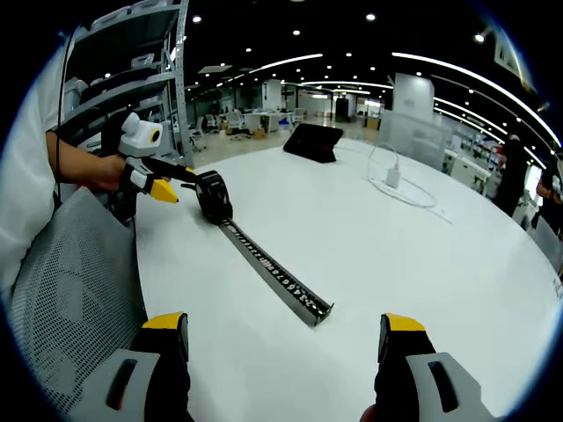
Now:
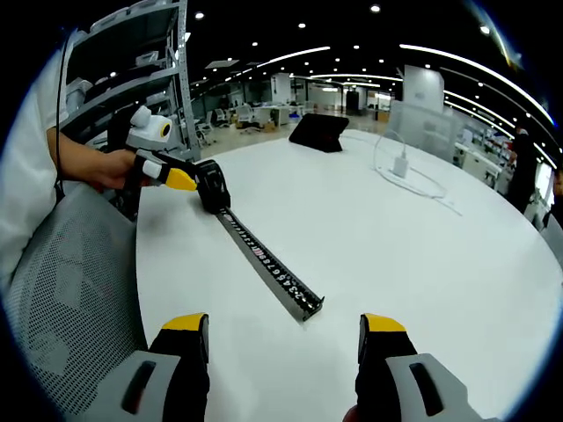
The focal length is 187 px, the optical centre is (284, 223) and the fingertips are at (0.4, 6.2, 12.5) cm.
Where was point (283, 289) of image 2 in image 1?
[294, 298]
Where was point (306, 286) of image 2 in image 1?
[315, 294]
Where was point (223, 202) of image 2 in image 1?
[226, 213]
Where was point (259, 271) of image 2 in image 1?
[268, 281]
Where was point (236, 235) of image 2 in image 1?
[241, 246]
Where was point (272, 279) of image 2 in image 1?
[282, 288]
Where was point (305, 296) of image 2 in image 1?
[315, 304]
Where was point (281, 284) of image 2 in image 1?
[291, 293]
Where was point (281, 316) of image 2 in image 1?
[292, 323]
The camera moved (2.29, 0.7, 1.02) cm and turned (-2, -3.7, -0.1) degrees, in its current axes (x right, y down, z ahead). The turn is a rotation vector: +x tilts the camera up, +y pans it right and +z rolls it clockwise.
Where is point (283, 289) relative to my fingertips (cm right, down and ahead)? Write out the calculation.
Match in image 1: (294, 298)
Lens distortion: small
Without the rotation = (294, 298) rotated by (2, 3.7, 0.1) degrees = (306, 291)
Shift in x = 306 - 283 = 23 px
Pixels from centre = 306 - 284 = 22 px
Depth = (focal length * move right - pixels from centre * move ahead) / shift = (187 * 2.29 - 22 * 1.02) / 23 = (428.23 - 22.44) / 23 = 405.79 / 23 = 17.6 cm
Right of the camera ≈ -0.1 cm
Down from the camera ≈ 6.6 cm
From the fingertips = (right, down, depth) - fingertips = (-0.1, 6.6, 17.6) - (0.4, 6.2, 12.5) = (-0.5, 0.4, 5.1) cm
Would the fingertips close on that exact spot? no
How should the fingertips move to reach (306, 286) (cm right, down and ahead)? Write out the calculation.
Match in image 1: (315, 294)
Lens distortion: small
Without the rotation = (315, 294) rotated by (2, 3.7, 0.1) degrees = (327, 288)
Shift in x = 327 - 306 = 21 px
Pixels from centre = 327 - 284 = 43 px
Depth = (focal length * move right - pixels from centre * move ahead) / shift = (187 * 2.29 - 43 * 1.02) / 21 = (428.23 - 43.86) / 21 = 384.37 / 21 = 18.3 cm
Right of the camera ≈ 2.3 cm
Down from the camera ≈ 6.4 cm
From the fingertips = (right, down, depth) - fingertips = (2.3, 6.4, 18.3) - (0.4, 6.2, 12.5) = (1.9, 0.2, 5.8) cm
Would the fingertips close on that exact spot? no
